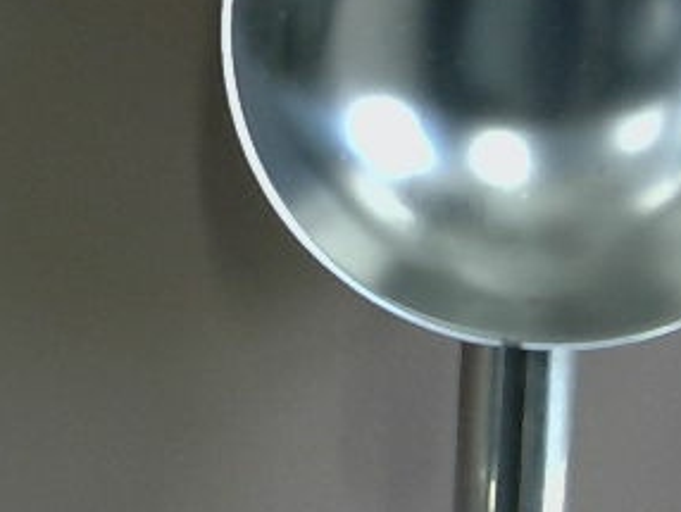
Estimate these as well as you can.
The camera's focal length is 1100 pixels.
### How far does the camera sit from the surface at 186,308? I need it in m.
0.221m

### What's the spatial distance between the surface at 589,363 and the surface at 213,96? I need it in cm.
9.3cm

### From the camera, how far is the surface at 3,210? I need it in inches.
8.3in

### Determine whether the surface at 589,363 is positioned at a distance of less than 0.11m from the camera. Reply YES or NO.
NO

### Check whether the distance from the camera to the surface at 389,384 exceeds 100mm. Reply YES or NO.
YES

